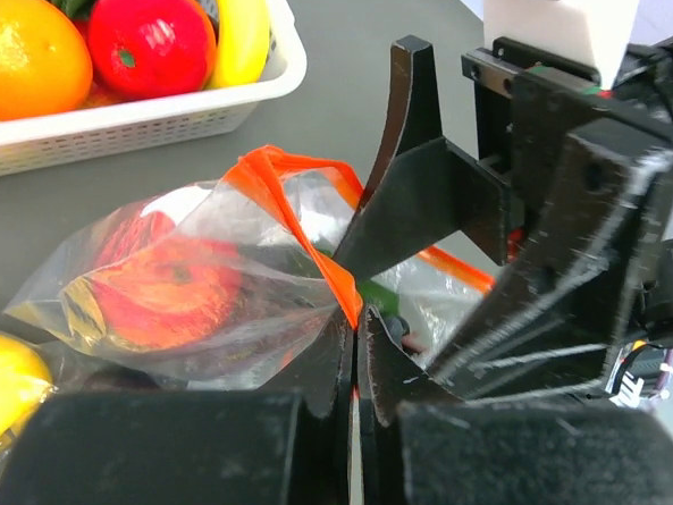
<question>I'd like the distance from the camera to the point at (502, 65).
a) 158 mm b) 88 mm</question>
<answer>a</answer>
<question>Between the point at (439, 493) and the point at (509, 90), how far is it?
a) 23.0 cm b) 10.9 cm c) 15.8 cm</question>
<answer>c</answer>
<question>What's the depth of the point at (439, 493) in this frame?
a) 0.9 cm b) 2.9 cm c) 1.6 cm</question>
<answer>b</answer>
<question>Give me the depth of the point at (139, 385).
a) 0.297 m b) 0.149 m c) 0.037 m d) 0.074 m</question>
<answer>a</answer>
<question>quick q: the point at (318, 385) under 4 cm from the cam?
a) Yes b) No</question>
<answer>b</answer>
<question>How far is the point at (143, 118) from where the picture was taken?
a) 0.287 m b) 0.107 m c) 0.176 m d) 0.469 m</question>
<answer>a</answer>
